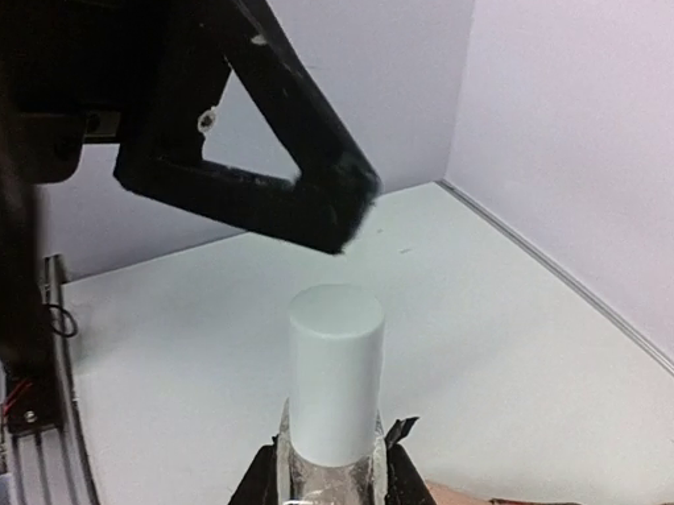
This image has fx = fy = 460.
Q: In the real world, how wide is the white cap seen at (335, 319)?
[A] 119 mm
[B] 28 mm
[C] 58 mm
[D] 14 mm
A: D
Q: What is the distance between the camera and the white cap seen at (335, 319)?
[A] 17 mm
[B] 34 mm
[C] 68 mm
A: C
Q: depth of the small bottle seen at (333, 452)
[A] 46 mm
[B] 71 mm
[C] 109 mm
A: B
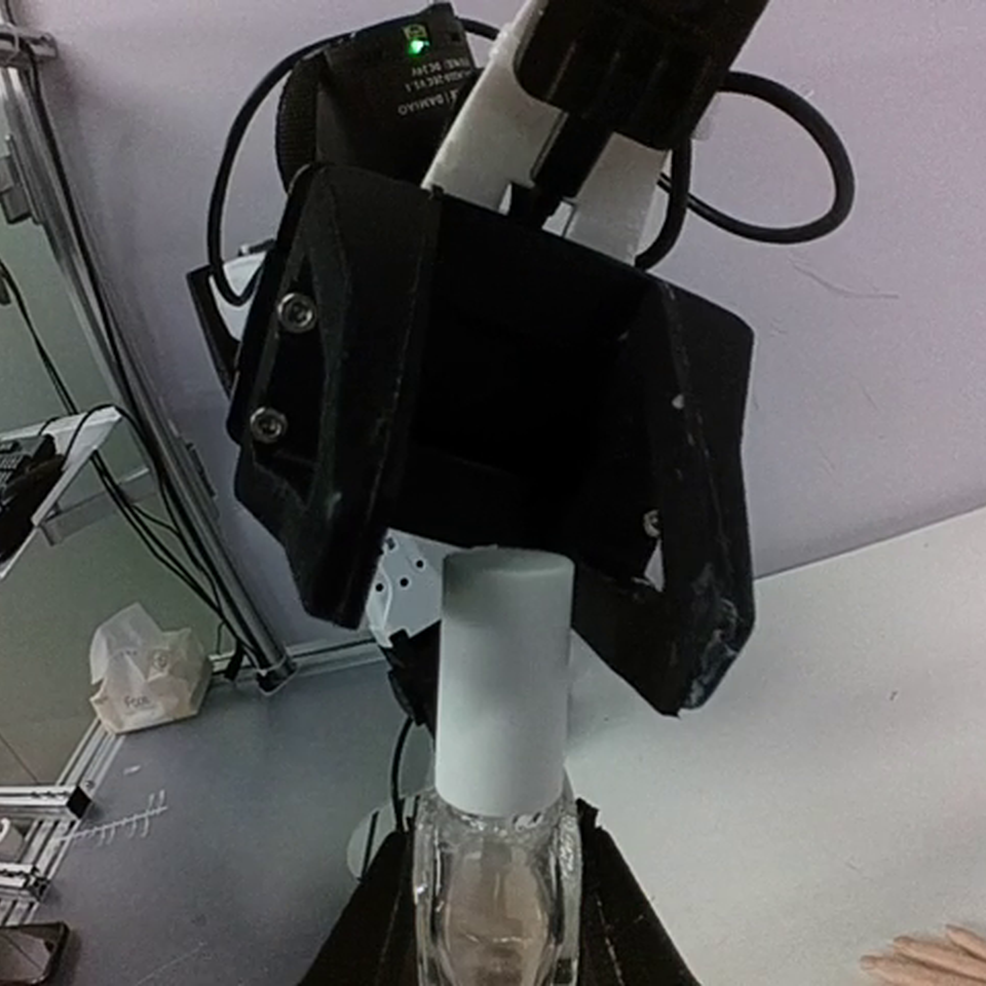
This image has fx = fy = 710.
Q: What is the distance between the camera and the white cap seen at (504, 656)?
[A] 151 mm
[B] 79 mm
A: B
